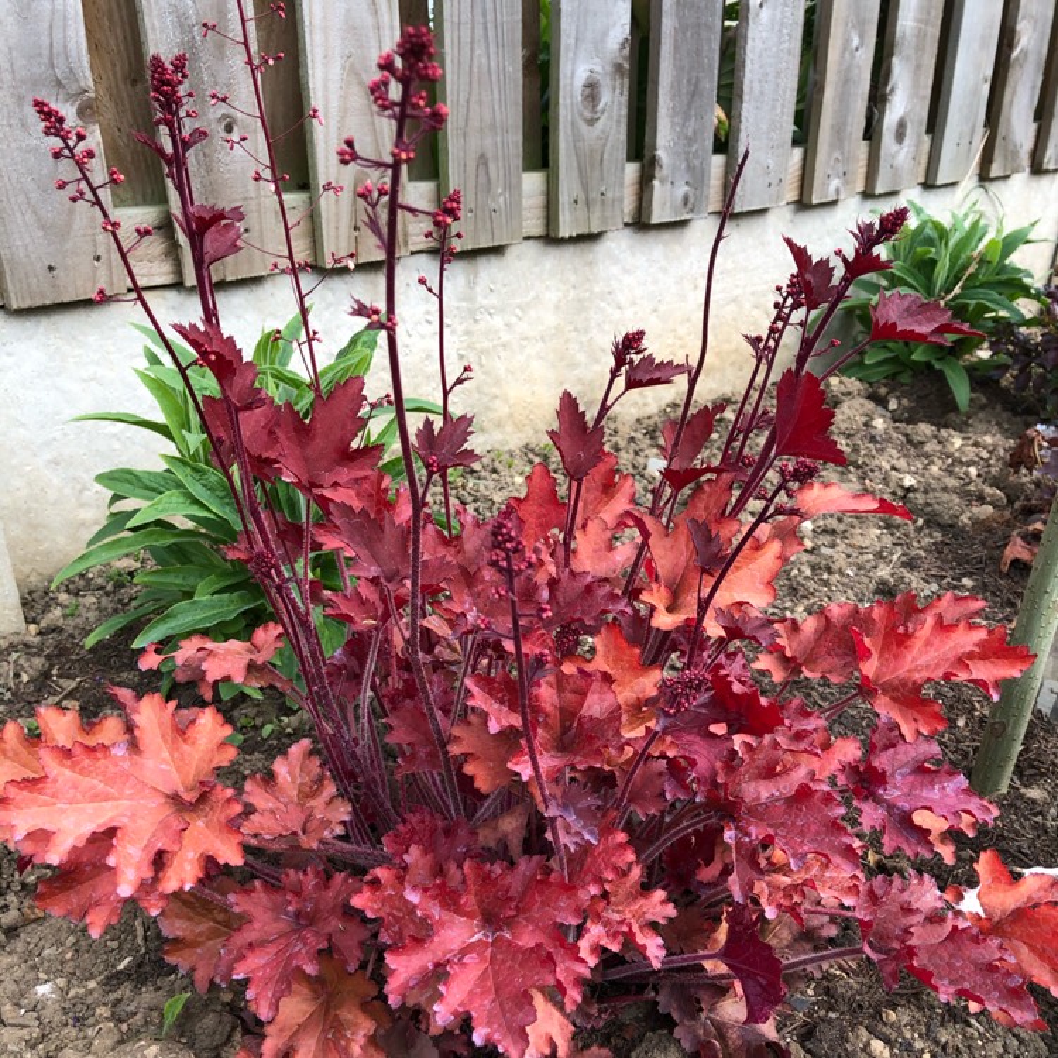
the red heuchera leaf at x=897, y=652 actual length (millimeters)	153
physical length of the dark red leaf at x=914, y=320 (millimeters)	60
more remote of the clump of foliage at x=205, y=498 and the dark red leaf at x=914, y=320	clump of foliage
